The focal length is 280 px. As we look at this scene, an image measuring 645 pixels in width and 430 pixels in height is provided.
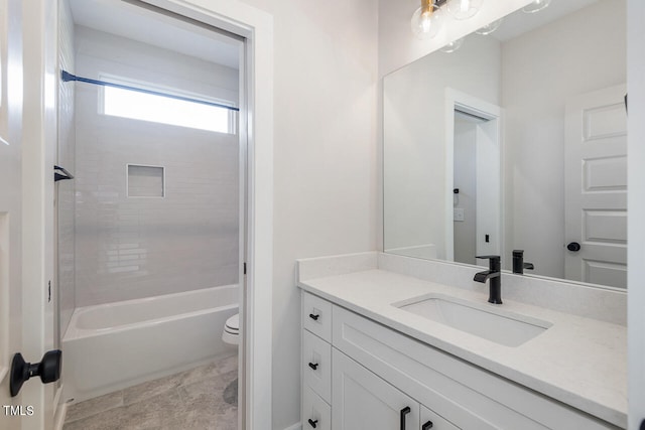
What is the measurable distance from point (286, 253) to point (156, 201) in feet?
5.98

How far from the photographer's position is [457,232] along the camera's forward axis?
54.5 inches

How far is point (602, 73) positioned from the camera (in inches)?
37.4

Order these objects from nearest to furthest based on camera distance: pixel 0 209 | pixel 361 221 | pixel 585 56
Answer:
pixel 0 209
pixel 585 56
pixel 361 221

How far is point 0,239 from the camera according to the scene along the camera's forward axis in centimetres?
42

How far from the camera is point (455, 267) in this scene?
52.2 inches

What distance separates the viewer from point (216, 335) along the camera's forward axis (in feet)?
7.61

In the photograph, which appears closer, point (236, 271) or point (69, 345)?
point (69, 345)

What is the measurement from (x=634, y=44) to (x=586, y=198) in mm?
804

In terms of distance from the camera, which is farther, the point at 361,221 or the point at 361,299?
the point at 361,221

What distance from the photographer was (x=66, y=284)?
195 centimetres

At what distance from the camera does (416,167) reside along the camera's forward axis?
1.58 m

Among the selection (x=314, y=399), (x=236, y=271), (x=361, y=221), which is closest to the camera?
(x=314, y=399)

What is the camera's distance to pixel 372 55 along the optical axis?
169 centimetres

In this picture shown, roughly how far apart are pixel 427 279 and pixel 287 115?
1.08 m

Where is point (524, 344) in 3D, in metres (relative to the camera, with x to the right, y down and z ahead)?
(0.54, 0.35, 0.76)

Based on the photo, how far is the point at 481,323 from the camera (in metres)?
1.08

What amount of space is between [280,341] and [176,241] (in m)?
1.81

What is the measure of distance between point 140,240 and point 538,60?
2960 mm

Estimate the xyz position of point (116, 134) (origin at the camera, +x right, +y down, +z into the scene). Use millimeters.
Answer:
(-1738, -680, 2395)

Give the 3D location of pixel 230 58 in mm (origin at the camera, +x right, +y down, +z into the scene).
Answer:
(-908, -1538, 2795)

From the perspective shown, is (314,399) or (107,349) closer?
(314,399)

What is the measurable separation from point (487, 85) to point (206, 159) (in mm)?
2480
